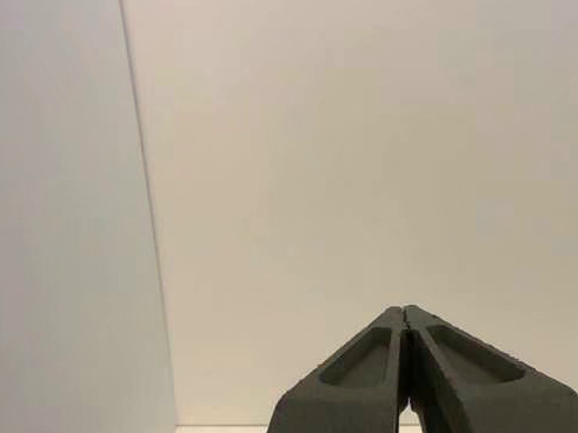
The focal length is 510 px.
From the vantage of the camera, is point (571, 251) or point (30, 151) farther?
point (571, 251)

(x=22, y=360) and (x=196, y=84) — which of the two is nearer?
(x=22, y=360)

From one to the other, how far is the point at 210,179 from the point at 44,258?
0.670 ft

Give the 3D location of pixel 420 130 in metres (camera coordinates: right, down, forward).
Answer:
(0.146, -0.096, 0.550)

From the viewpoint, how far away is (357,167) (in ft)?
1.886

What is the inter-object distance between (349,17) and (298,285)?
310 millimetres

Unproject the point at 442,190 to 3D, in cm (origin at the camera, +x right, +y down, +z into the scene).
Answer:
(17.4, -3.0, 56.1)

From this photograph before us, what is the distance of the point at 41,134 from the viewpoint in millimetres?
464

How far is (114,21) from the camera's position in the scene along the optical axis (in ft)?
1.879

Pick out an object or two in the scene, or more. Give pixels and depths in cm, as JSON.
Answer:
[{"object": "back wall", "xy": [509, 190], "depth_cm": 54.6}]

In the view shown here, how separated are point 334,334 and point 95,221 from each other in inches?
11.76

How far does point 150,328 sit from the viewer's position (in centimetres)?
63.1

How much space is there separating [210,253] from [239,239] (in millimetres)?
41

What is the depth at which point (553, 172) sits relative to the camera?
0.531m

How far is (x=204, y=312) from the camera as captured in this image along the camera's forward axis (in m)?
0.658

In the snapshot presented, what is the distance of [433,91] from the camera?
0.538m

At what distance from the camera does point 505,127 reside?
531mm

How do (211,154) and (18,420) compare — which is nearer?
(18,420)
